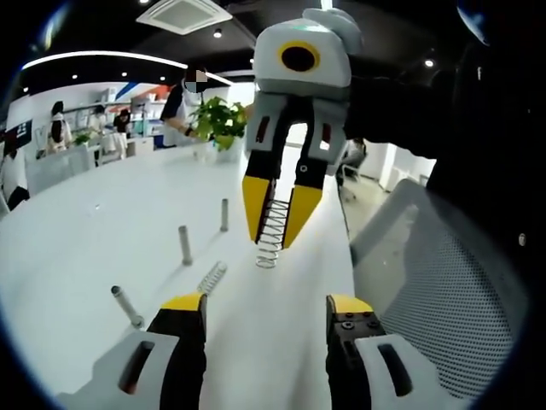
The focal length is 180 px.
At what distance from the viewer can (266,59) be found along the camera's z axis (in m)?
0.10

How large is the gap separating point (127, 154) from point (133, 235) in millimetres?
2972

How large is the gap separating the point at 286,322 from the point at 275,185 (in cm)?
14.5

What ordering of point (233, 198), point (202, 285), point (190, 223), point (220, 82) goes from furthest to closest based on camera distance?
point (220, 82) → point (233, 198) → point (190, 223) → point (202, 285)

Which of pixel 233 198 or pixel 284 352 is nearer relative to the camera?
pixel 284 352

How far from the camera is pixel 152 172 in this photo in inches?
23.30

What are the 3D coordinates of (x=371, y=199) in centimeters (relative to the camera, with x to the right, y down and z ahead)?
(195.3, -23.7, 312.9)

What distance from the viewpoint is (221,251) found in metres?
0.27

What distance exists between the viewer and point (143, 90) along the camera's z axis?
3073 millimetres

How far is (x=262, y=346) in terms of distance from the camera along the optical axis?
0.466 feet

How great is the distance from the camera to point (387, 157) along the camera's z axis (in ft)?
12.42

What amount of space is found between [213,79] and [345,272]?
615.1 centimetres

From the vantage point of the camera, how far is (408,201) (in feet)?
0.79

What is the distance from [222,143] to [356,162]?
2.89 meters

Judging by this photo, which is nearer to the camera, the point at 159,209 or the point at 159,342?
the point at 159,342

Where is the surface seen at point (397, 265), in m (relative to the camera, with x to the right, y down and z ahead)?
(0.184, 0.078, 0.209)

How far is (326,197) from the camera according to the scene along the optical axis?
0.56m

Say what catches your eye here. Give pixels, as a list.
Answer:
- spring (273, 229)
